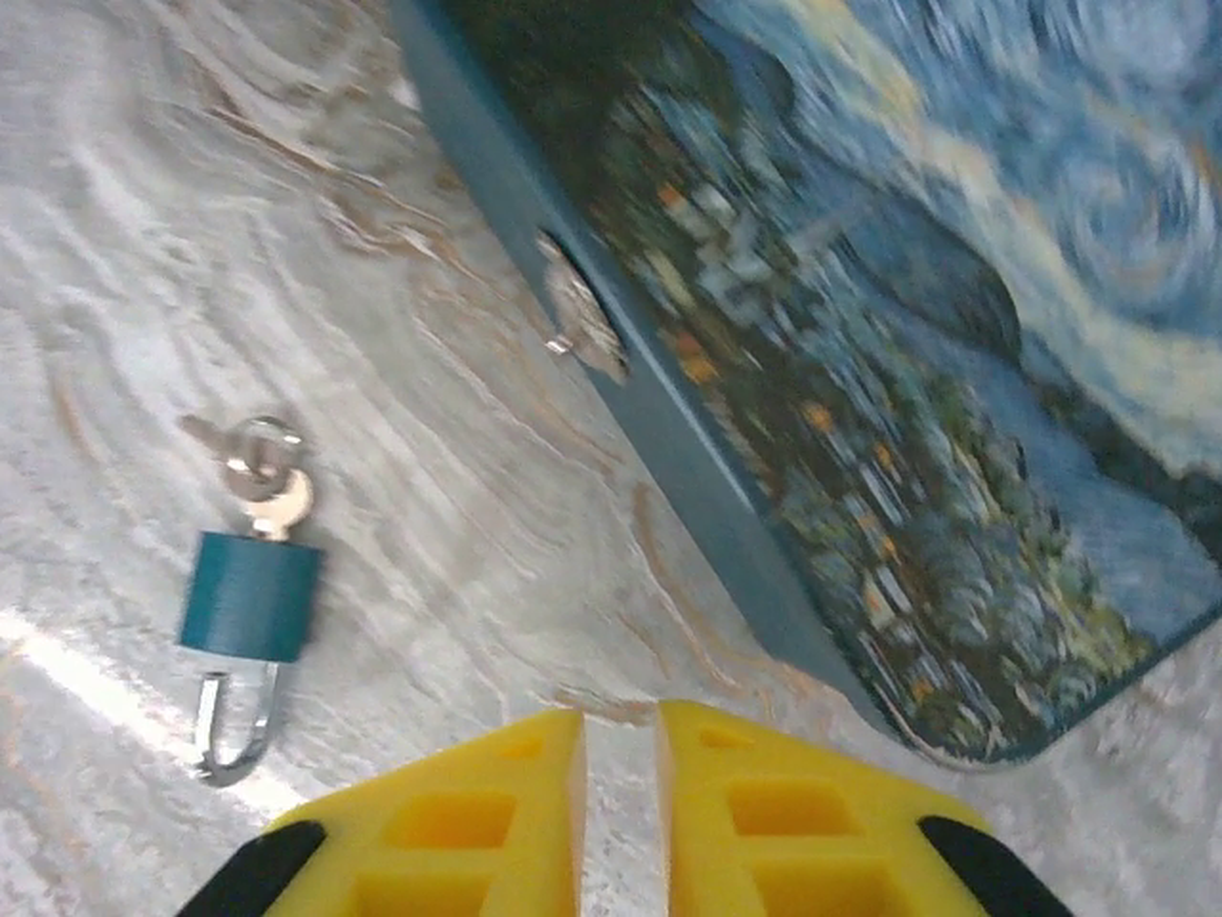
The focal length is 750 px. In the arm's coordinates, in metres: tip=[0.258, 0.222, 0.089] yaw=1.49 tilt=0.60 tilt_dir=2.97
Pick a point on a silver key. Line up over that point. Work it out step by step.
Silver key: pixel (272, 486)
Going straight down, the gripper lands at: (600, 669)
Gap right in the image ≈ -0.073 m
Gap up in the image ≈ 0.041 m
Image right, in the arm's axes = (cos(yaw), sin(yaw)) = (cos(1.49), sin(1.49)) = (0.081, 0.997)
Image up, in the arm's axes = (-sin(yaw), cos(yaw)) = (-0.997, 0.081)
Move = gap right × image right + gap up × image up = -0.073 × (0.081, 0.997) + 0.041 × (-0.997, 0.081) = (-0.047, -0.069) m
Goal = tip + move = (0.258, 0.222) + (-0.047, -0.069) = (0.211, 0.153) m
Length of the move = √((-0.047)² + (-0.069)²) = 0.083 m
Lined up before the move (within 0.02 m)? 0.083 ≥ 0.02, so no
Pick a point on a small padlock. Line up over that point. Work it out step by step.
Small padlock: pixel (249, 597)
Going straight down, the gripper lands at: (600, 669)
Gap right in the image ≈ -0.074 m
Gap up in the image ≈ 0.017 m
Image right, in the arm's axes = (cos(yaw), sin(yaw)) = (cos(1.49), sin(1.49)) = (0.081, 0.997)
Image up, in the arm's axes = (-sin(yaw), cos(yaw)) = (-0.997, 0.081)
Move = gap right × image right + gap up × image up = -0.074 × (0.081, 0.997) + 0.017 × (-0.997, 0.081) = (-0.023, -0.072) m
Goal = tip + move = (0.258, 0.222) + (-0.023, -0.072) = (0.235, 0.150) m
Length of the move = √((-0.023)² + (-0.072)²) = 0.076 m
Lined up before the move (within 0.02 m)? 0.076 ≥ 0.02, so no
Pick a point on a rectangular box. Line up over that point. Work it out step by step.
Rectangular box: pixel (917, 344)
Going straight down, the gripper lands at: (600, 669)
Gap right in the image ≈ 0.041 m
Gap up in the image ≈ 0.050 m
Image right, in the arm's axes = (cos(yaw), sin(yaw)) = (cos(1.49), sin(1.49)) = (0.081, 0.997)
Image up, in the arm's axes = (-sin(yaw), cos(yaw)) = (-0.997, 0.081)
Move = gap right × image right + gap up × image up = 0.041 × (0.081, 0.997) + 0.050 × (-0.997, 0.081) = (-0.047, 0.045) m
Goal = tip + move = (0.258, 0.222) + (-0.047, 0.045) = (0.211, 0.267) m
Length of the move = √((-0.047)² + 0.045²) = 0.065 m
Lined up before the move (within 0.02 m)? 0.065 ≥ 0.02, so no
